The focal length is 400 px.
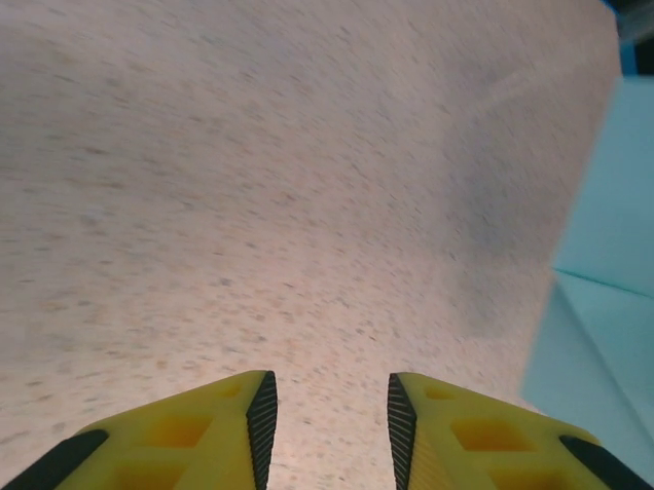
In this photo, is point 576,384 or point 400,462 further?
point 576,384

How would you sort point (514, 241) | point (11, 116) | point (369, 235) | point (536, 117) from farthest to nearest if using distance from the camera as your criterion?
point (536, 117) → point (514, 241) → point (369, 235) → point (11, 116)

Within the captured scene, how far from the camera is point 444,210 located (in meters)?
0.329

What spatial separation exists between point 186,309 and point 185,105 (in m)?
0.113

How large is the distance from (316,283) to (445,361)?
129mm

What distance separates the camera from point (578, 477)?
5.4 cm

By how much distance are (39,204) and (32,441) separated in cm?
10.2

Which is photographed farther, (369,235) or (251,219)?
(369,235)

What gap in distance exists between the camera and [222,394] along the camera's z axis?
77 millimetres

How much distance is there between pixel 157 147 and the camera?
0.211 meters

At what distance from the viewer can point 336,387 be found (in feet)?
0.823

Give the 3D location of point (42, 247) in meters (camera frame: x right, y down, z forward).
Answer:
(-0.128, 0.001, 0.178)

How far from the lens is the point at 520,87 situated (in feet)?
1.389

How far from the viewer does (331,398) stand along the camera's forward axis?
0.812 feet

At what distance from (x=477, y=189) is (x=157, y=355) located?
11.43 inches

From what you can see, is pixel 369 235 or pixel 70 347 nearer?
pixel 70 347

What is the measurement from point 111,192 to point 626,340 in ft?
0.878

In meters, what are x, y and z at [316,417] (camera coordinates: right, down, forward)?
(-0.007, 0.104, 0.240)

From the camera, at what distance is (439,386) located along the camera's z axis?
0.080 m

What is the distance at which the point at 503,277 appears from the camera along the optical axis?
360 mm

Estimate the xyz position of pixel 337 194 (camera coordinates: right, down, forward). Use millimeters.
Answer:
(7, -34, 272)

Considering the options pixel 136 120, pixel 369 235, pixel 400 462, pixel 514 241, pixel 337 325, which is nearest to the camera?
pixel 400 462

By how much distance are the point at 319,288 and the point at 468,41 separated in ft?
0.966
